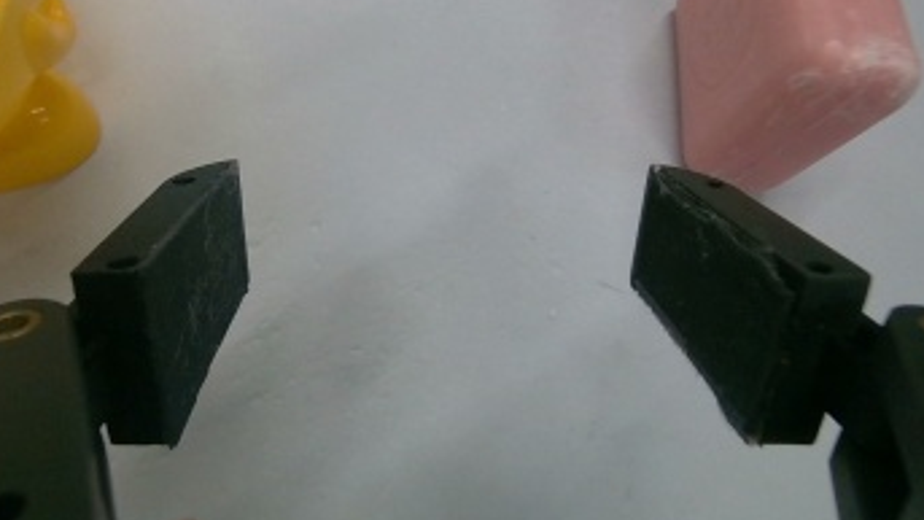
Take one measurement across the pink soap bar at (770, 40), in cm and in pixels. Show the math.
True size: about 6.1 cm
Edges: (677, 45), (908, 34)
Size in pixels = sqrt((908 - 677)^2 + (45 - 34)^2) = 231 px
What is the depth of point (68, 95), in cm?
14.0
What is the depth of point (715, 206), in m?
0.088
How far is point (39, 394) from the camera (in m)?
0.061
